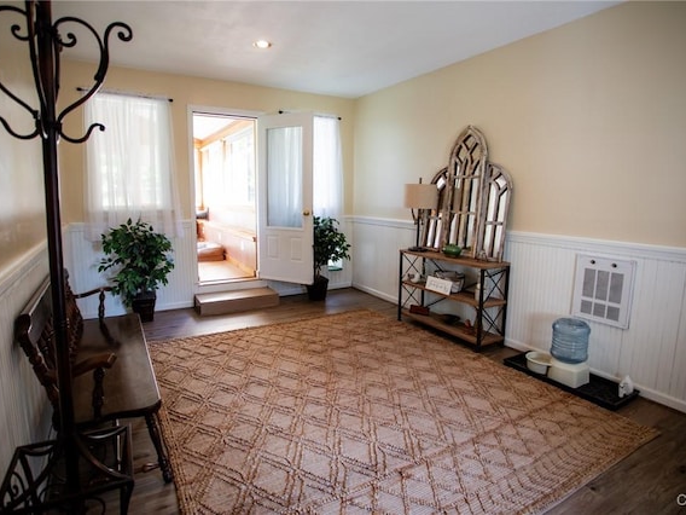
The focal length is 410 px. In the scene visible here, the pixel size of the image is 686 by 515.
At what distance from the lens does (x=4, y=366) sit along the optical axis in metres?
1.57

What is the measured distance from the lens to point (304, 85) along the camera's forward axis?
16.0ft

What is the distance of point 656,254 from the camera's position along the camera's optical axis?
2.68 m

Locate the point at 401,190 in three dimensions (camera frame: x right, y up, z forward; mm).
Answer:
(699, 801, 4858)

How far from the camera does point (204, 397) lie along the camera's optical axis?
2.71 meters

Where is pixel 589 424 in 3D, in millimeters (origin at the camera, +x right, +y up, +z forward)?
(1489, -1009, 2463)

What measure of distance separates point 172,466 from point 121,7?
9.78ft

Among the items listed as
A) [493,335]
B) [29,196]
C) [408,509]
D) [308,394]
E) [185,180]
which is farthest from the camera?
[185,180]

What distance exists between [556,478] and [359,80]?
13.7 feet

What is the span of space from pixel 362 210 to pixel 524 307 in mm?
2619

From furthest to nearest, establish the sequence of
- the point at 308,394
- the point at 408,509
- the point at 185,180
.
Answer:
the point at 185,180 > the point at 308,394 > the point at 408,509

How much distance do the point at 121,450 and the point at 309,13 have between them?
298 cm

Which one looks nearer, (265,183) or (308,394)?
(308,394)

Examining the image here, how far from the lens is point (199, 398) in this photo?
8.85ft

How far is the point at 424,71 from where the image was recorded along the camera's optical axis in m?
4.31

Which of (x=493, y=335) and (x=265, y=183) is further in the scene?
(x=265, y=183)

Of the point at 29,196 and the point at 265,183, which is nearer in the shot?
the point at 29,196

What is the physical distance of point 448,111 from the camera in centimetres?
412

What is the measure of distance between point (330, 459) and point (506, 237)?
2470 millimetres

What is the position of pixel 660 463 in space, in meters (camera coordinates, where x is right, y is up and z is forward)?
(1.65, -1.07, 2.12)

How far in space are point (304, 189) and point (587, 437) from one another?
3.66 metres

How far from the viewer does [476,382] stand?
2.99 meters

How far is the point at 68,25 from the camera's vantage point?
3158mm
